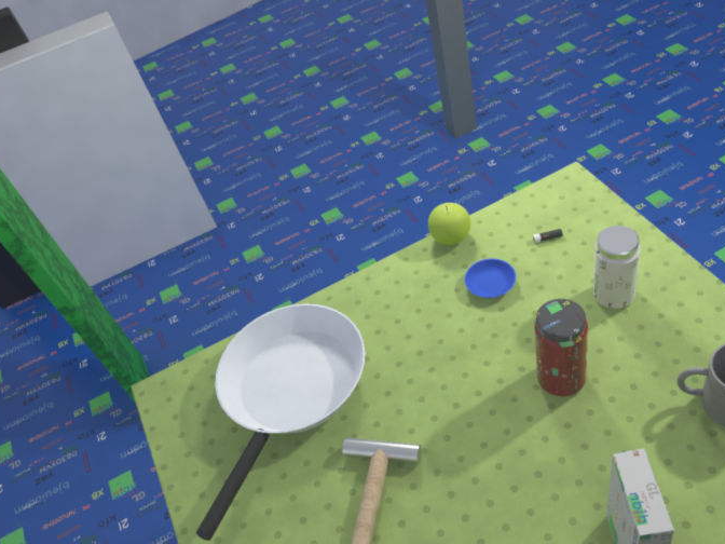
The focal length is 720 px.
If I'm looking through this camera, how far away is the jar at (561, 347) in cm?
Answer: 95.0
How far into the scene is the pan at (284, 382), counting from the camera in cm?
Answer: 116.7
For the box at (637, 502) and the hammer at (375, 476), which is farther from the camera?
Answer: hammer
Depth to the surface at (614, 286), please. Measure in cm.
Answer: 108.4
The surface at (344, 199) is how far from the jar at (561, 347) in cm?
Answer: 188.6
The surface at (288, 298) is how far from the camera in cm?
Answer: 248.7
